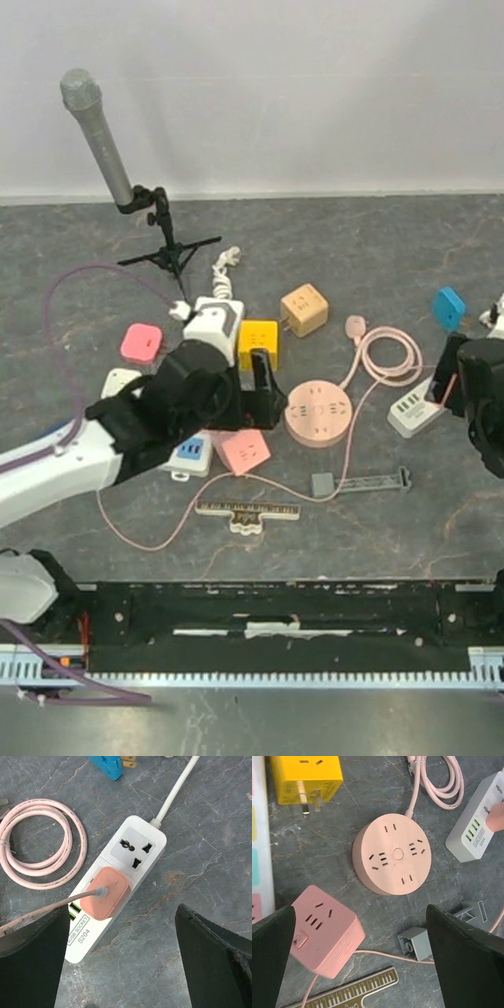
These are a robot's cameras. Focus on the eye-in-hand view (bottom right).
- How far laterally do the gripper fingers have to travel to be aligned with the round socket seen at (392, 853) (meters)?
= right by 0.038
- How far in the gripper's pointing direction does the round socket seen at (392, 853) lie beyond the fingertips (meters)? Digits only.
= 0.119
